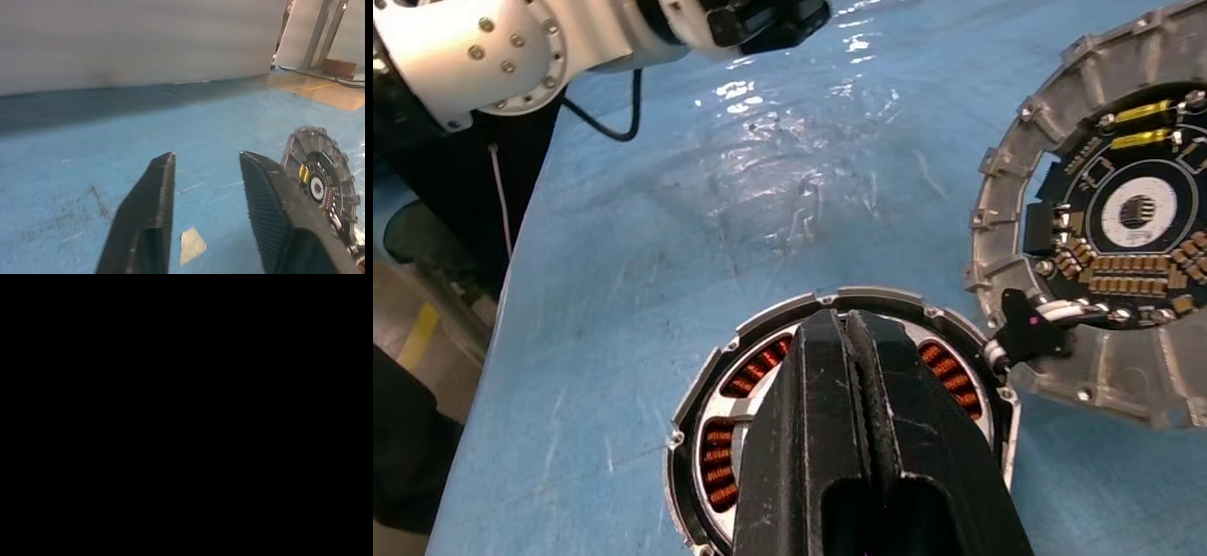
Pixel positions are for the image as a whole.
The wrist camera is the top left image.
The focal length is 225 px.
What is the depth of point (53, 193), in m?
0.233
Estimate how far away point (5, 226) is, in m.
0.194
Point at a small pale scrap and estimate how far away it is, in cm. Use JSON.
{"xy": [192, 245], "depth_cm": 19.1}
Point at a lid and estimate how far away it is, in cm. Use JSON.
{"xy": [322, 179], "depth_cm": 17.4}
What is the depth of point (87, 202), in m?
0.225
